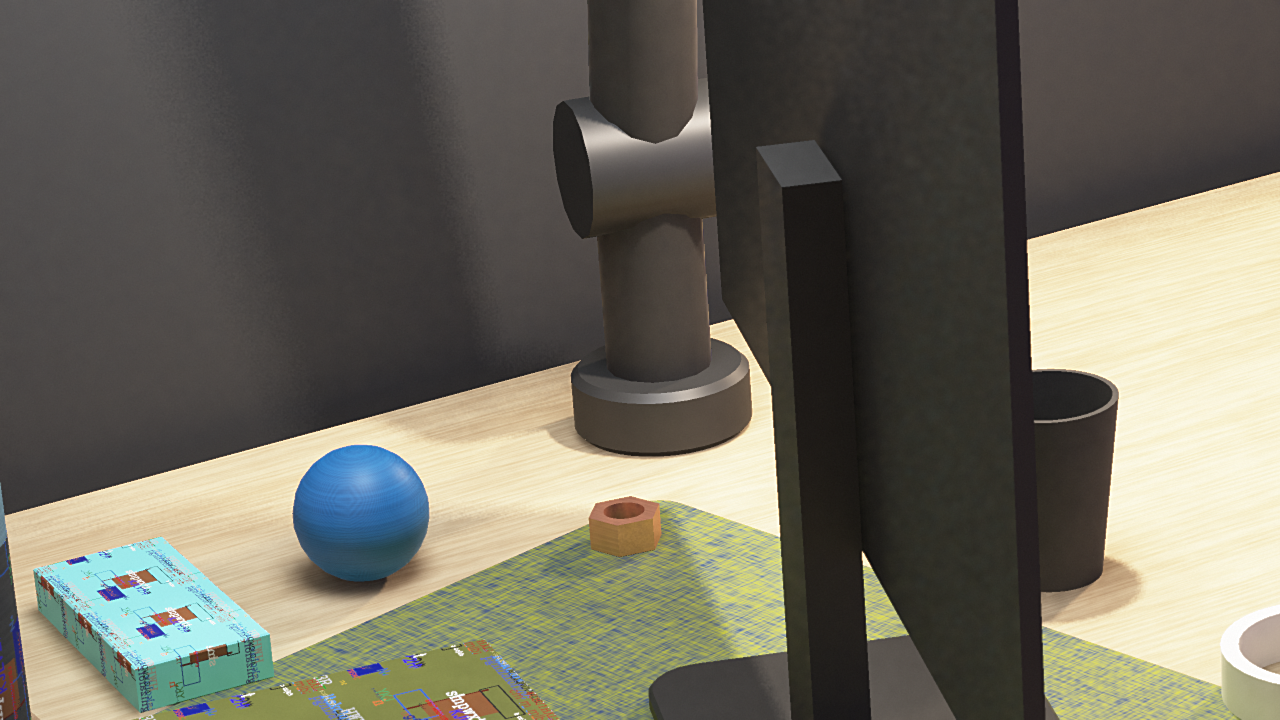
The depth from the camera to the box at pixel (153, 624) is 202 centimeters.
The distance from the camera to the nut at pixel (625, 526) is 211 centimeters.
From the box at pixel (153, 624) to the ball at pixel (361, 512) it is 12 centimeters.
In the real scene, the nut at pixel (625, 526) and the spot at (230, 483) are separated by 24 centimeters, point to point.
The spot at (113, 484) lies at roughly 228 centimeters from the camera.
